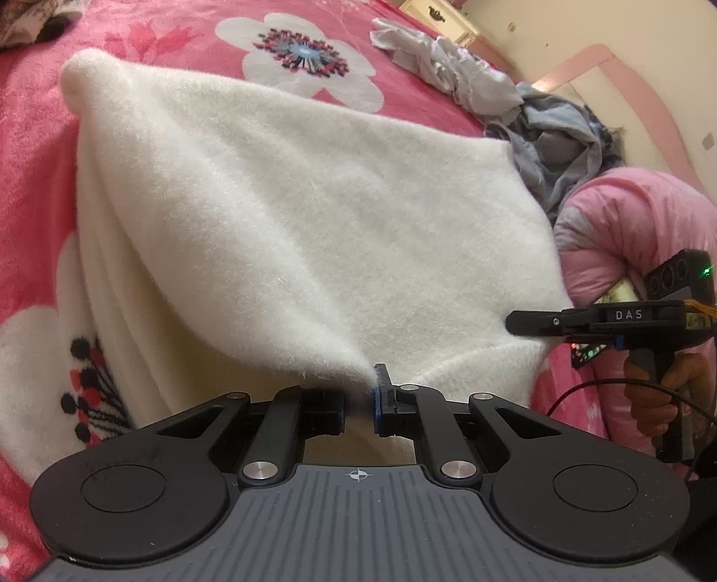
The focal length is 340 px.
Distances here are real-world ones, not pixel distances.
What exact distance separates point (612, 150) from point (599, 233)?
32.0 centimetres

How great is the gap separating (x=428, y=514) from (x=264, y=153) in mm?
185

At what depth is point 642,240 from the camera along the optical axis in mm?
335

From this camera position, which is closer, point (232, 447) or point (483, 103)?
point (232, 447)

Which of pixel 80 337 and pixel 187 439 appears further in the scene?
pixel 80 337

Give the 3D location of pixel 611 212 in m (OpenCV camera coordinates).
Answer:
(0.351, -0.117, 0.357)

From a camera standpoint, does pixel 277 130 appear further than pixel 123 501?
Yes

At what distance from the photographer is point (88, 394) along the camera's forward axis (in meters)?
0.111

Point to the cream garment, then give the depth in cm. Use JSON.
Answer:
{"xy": [314, 215], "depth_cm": 18.0}

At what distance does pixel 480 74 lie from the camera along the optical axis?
49.6 cm

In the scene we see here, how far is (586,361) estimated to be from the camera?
37.5cm

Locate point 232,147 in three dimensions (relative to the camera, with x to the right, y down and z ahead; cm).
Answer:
(-7.0, -8.2, 16.1)

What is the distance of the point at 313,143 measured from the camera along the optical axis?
0.199 metres

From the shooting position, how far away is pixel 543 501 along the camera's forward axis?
4.6 centimetres

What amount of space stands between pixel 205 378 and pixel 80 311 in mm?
77

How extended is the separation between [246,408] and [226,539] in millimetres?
47

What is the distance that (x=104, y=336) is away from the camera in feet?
0.401

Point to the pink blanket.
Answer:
(36, 148)

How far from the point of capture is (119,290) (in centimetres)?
11.6
